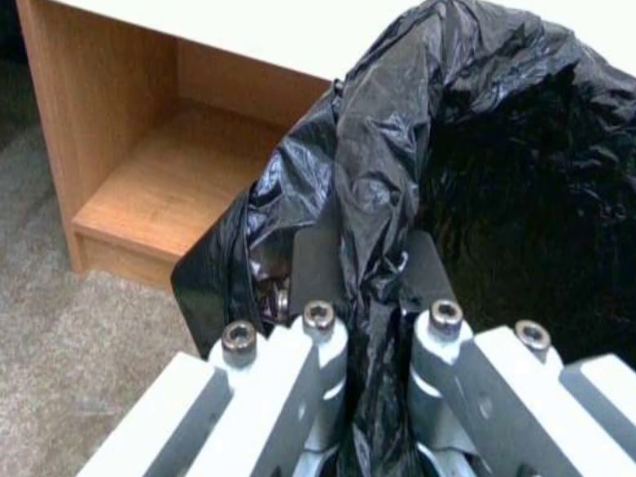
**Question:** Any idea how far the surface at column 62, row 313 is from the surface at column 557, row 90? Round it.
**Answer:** 21 inches

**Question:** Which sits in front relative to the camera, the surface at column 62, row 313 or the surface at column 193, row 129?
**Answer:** the surface at column 62, row 313

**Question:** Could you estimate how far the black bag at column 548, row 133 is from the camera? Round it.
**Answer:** 7 inches

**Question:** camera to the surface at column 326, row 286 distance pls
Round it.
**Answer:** 4 inches

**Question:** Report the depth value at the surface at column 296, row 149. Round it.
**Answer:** 6 inches

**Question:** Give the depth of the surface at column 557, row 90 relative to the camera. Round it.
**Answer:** 6 inches

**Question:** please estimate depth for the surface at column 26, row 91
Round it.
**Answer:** 30 inches

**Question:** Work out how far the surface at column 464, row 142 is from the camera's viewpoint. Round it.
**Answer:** 6 inches

